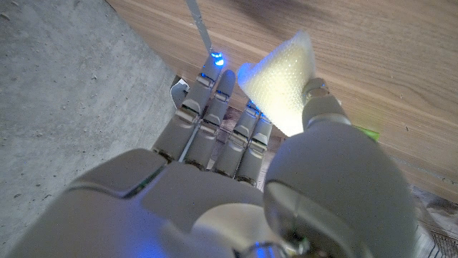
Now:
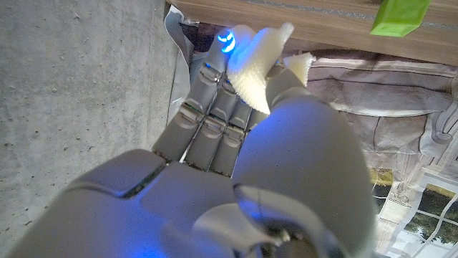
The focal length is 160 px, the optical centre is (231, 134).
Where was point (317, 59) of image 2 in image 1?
hidden
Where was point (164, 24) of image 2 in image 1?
[170, 90]
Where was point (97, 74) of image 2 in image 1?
[91, 123]
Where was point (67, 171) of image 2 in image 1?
[3, 223]
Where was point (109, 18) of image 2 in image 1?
[123, 81]
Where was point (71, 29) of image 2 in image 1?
[85, 86]
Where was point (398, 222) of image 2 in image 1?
out of view
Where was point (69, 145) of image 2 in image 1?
[23, 192]
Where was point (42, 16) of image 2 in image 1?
[63, 74]
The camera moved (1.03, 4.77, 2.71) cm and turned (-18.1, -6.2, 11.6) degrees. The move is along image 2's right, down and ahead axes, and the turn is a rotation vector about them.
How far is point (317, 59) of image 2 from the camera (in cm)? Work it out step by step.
Same point in image 1: hidden, so can't triangulate
Depth by eye ≈ 61.3 cm
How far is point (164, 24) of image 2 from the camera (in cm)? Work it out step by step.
Same point in image 1: (170, 90)
Lens distortion: small, but non-square pixels can throw off triangulation
Depth by eye ≈ 57.2 cm
